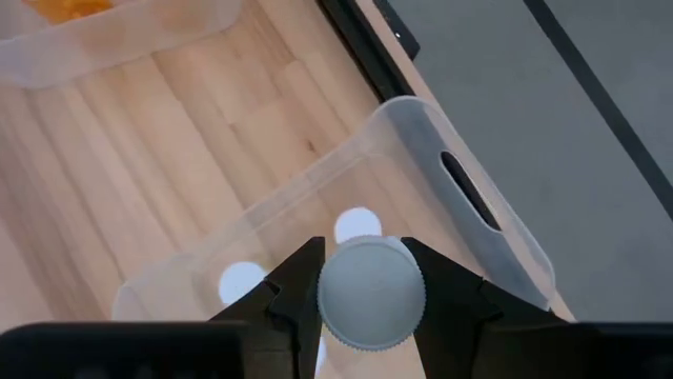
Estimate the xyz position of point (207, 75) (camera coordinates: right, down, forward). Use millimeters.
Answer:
(-96, -86, 253)

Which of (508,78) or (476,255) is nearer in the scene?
(476,255)

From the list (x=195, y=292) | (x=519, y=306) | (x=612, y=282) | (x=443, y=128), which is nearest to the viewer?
(x=519, y=306)

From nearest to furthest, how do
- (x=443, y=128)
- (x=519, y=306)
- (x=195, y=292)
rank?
(x=519, y=306), (x=443, y=128), (x=195, y=292)

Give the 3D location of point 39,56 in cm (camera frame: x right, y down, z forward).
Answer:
(-18.8, -8.5, 21.3)

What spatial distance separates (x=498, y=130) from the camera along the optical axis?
111.5cm

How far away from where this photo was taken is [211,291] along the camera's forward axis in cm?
23.0

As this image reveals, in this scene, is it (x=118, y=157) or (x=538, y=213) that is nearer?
(x=118, y=157)

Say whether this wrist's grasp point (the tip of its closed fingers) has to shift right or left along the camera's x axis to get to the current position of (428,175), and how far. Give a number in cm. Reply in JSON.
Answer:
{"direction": "right", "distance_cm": 5.9}

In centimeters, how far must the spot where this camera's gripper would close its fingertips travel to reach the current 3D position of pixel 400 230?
14.1

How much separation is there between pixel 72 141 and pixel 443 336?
0.911 feet

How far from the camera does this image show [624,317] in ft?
3.47

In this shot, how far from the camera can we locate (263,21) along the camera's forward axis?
0.26 metres

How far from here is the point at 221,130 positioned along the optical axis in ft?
0.81

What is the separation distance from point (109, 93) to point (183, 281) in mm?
149

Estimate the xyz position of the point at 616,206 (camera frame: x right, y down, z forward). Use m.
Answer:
(0.941, 0.056, 1.119)

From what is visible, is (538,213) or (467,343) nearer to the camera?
(467,343)

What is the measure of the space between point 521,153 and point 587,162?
24.1cm

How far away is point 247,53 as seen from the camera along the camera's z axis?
25.7 centimetres

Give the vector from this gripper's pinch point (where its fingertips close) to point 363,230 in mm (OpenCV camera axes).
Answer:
(4, 2, 67)

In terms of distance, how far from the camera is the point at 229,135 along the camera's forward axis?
0.25 metres

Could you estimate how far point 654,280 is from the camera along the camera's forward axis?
1088mm

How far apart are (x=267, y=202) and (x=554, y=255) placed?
1.13 meters

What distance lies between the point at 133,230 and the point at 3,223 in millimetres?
86

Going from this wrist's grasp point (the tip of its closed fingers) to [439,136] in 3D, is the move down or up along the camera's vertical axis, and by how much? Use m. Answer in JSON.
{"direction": "up", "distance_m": 0.048}

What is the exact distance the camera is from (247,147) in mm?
246

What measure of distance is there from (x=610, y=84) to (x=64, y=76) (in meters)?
1.55
